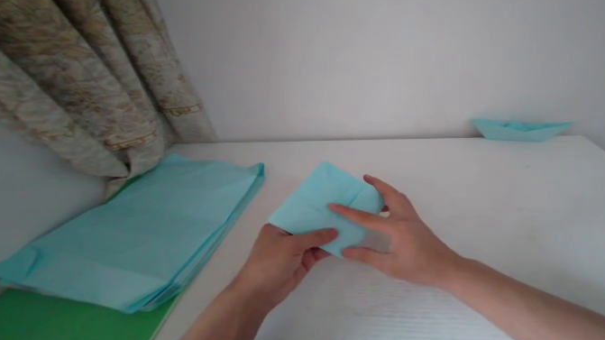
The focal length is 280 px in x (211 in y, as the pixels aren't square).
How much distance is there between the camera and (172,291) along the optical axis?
0.39 m

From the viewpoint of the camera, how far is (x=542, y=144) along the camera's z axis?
479 millimetres

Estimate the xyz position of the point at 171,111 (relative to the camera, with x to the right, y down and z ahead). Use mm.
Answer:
(-249, -154, 575)

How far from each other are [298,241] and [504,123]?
520 mm

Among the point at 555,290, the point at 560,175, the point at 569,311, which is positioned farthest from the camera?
the point at 560,175

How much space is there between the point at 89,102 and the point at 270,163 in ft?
0.95

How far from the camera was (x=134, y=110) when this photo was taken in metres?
0.43

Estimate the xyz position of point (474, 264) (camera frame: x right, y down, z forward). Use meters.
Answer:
(0.171, 0.123, 0.278)

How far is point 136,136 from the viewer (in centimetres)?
47.7

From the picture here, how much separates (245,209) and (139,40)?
373 mm

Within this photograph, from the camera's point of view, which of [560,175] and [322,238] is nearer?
[322,238]

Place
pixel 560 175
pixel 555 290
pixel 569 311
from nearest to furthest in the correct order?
pixel 569 311 → pixel 555 290 → pixel 560 175

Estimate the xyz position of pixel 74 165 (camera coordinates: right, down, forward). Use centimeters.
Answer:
(-30.5, -1.5, 44.4)

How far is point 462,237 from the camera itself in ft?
1.23

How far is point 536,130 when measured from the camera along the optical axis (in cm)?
49.6

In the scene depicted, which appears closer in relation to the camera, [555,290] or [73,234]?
[555,290]

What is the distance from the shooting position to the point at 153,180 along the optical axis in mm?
565

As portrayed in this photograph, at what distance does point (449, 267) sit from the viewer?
28.1cm

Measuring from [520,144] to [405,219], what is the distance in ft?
1.27

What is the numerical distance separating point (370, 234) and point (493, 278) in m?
0.13

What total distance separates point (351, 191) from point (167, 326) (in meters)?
0.27

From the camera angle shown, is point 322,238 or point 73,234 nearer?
point 322,238

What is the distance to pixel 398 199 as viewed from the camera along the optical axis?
332mm
